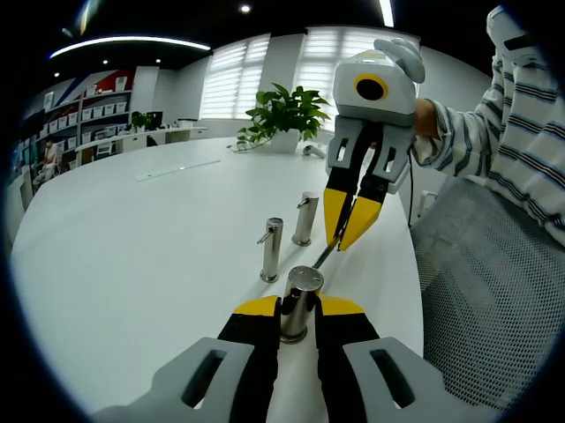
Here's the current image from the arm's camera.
straight-line distance the short upright metal pin at 305,284 to the spot at pixel 392,135: 0.146 m
straight-line distance the spot at pixel 319,134 to the spot at pixel 344,223: 2.479 m
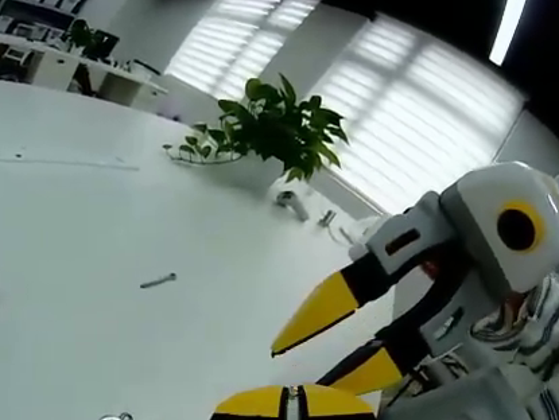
straight-line distance the spot at pixel 309,111 to the spot at pixel 248,148: 0.233 m
straight-line distance the spot at pixel 337,170 to the loose cotter pin at 159,282: 2.311 m
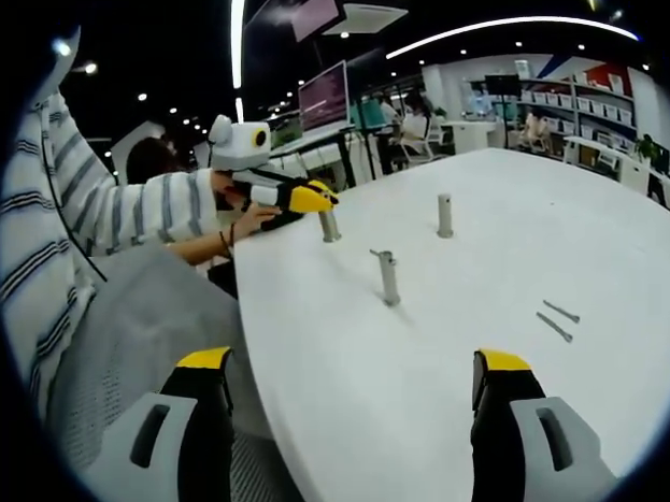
straight-line distance the spot at pixel 311,156 to the spot at pixel 409,140: 1.085 m
straight-line distance the spot at pixel 162,349 to the spot at pixel 208,368: 0.108 m
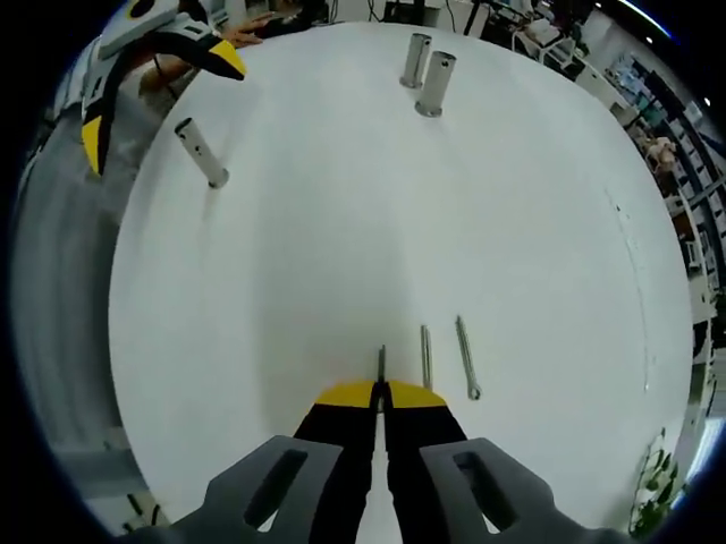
straight-line distance the cotter pin at 382,365 to the spot at pixel 472,177: 0.147 m
straight-line distance the spot at pixel 449,227 to the spot at pixel 364,345: 0.090 m
